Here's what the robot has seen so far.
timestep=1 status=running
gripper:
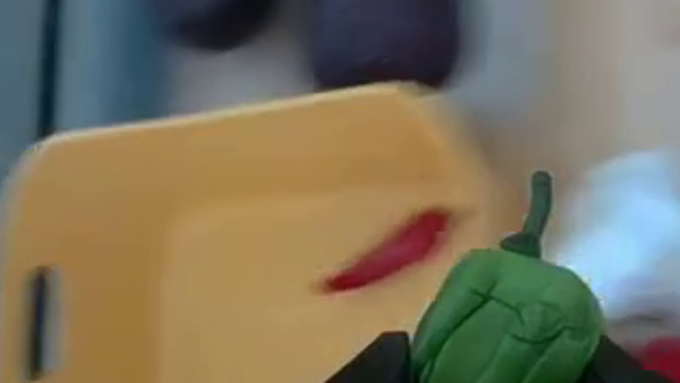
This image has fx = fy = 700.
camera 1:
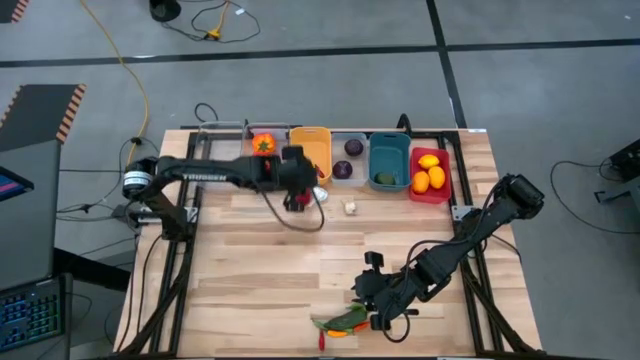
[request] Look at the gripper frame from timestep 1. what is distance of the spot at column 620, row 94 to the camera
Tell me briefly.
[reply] Roughly 0.245 m.
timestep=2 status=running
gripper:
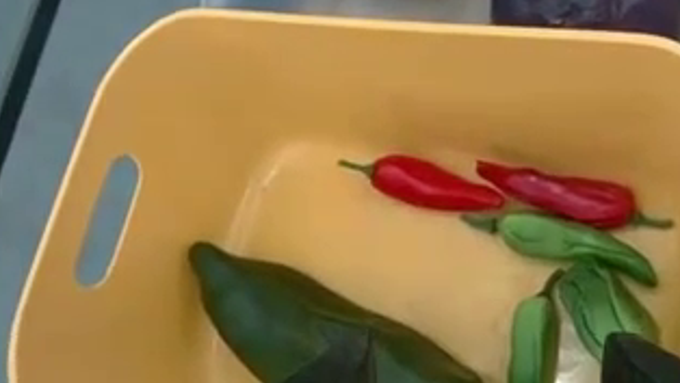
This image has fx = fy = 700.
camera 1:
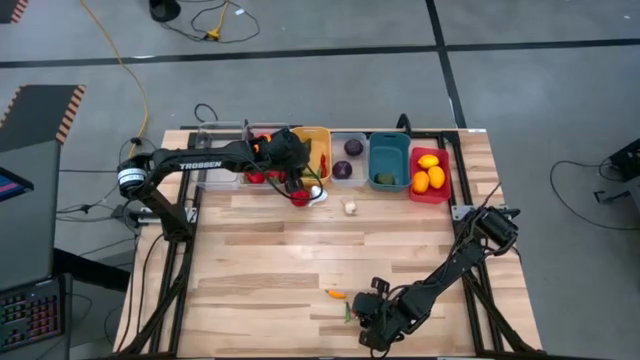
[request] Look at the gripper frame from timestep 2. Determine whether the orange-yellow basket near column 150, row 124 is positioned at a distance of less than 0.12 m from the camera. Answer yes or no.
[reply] no
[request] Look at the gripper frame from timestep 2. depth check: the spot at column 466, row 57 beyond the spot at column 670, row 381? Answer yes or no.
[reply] yes
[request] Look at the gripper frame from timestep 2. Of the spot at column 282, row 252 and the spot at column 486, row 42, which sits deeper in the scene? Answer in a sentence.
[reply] My answer is the spot at column 282, row 252.
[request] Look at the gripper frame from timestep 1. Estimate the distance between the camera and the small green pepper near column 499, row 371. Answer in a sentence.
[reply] Its depth is about 0.087 m.
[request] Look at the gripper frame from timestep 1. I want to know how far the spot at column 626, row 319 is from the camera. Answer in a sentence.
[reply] It's roughly 0.192 m from the lens.
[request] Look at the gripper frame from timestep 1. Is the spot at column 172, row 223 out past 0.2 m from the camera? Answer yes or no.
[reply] yes
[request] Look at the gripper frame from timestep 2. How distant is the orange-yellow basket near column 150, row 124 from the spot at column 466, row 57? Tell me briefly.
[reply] Around 0.119 m, point to point.
